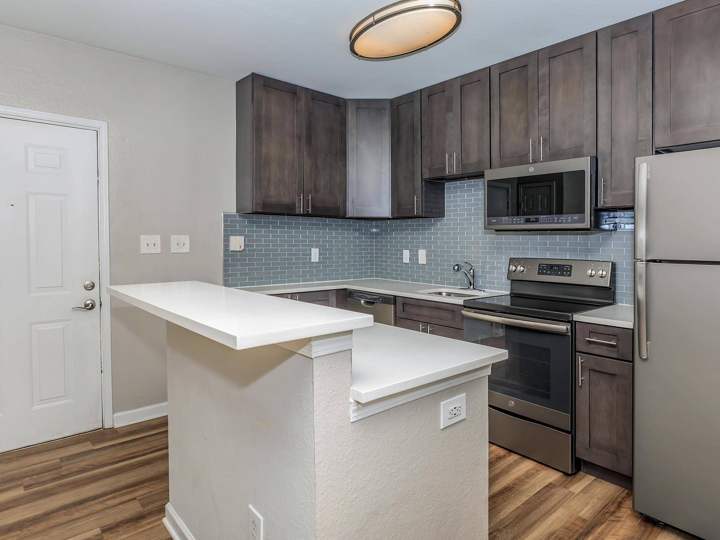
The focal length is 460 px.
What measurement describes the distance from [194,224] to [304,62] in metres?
1.43

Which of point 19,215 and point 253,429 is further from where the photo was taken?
point 19,215

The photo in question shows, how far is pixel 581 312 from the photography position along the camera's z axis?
8.15 ft

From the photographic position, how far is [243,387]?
144 centimetres

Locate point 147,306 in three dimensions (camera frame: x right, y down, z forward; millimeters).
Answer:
(-662, 115, 1451)

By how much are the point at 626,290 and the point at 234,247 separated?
2.82 m

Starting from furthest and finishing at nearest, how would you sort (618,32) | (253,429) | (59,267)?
(59,267) → (618,32) → (253,429)

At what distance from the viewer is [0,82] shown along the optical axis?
275cm

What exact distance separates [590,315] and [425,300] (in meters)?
1.19

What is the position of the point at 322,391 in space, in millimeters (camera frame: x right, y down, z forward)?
(-90, 295, 1111)

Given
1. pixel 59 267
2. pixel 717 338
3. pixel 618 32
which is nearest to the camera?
pixel 717 338

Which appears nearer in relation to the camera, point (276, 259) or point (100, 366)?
point (100, 366)

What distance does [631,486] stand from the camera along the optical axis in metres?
2.33

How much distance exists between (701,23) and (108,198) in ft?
11.6

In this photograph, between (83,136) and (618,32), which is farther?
(83,136)

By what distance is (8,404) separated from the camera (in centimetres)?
284

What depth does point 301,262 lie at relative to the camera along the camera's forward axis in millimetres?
4148

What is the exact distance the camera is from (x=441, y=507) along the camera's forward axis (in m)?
1.42

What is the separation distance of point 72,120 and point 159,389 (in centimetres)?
189

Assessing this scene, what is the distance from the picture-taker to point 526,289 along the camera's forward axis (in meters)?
3.26

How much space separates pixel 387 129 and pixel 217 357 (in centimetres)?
288

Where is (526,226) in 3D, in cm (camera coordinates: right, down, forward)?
(108, -28, 293)

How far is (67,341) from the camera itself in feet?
9.93
